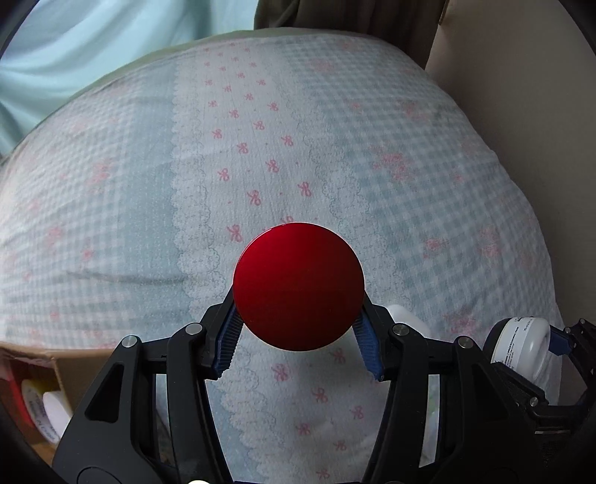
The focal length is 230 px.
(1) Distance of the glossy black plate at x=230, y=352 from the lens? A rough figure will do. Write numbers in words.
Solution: not in view
(2) Give me the range from the camera to the surface at x=484, y=268. A rough figure will do. Write numbers in words.
Solution: eight inches
(3) Camera-to-bed at x=410, y=186 range? A rough figure will do. Write numbers in words.
Solution: nine inches
(4) Is the surface at x=330, y=128 less than 5 inches out from the lens?
Solution: no
